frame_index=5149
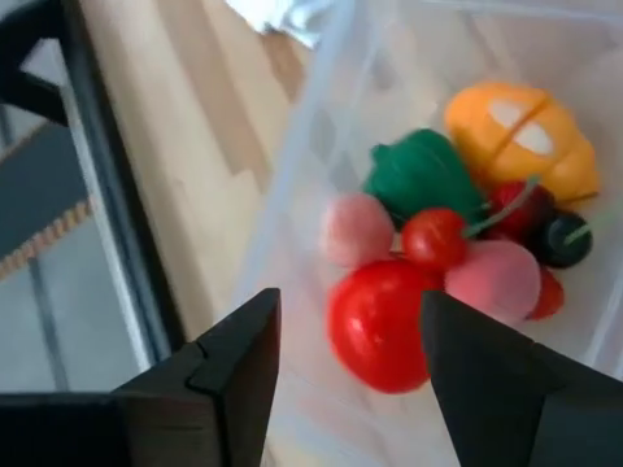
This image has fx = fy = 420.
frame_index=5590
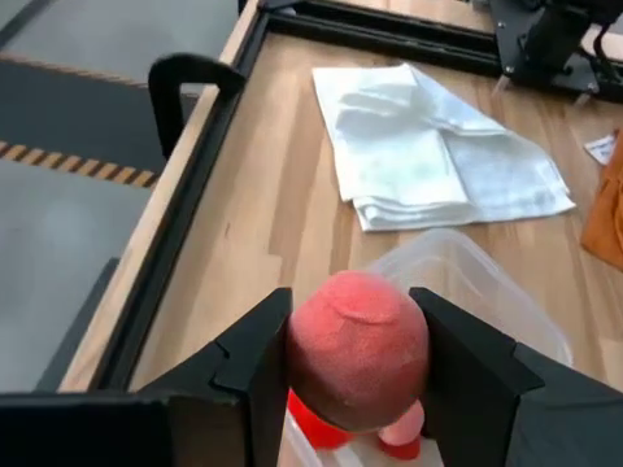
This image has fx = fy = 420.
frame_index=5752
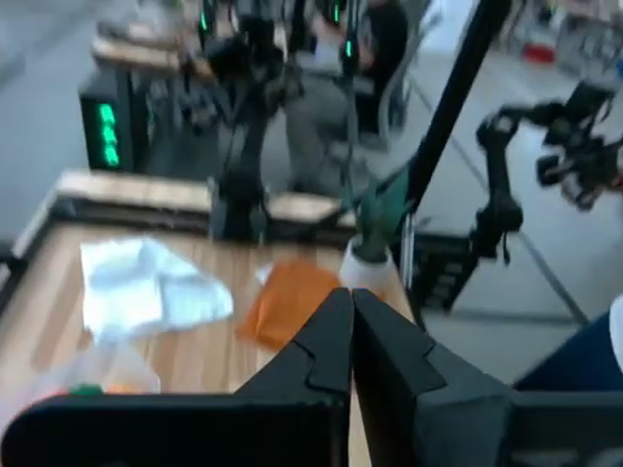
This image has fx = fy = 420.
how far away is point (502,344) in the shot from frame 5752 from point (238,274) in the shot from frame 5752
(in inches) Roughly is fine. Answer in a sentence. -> The vector from point (238,274) in the shot from frame 5752 to point (502,344) in the shot from frame 5752 has a length of 68in.
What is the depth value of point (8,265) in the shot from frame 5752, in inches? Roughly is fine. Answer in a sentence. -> The distance between the lens and point (8,265) in the shot from frame 5752 is 29in.
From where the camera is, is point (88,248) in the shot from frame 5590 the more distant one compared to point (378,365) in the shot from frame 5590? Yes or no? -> yes
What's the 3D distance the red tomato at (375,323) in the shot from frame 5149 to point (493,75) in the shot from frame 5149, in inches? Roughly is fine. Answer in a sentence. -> The red tomato at (375,323) in the shot from frame 5149 and point (493,75) in the shot from frame 5149 sit about 5in from each other.
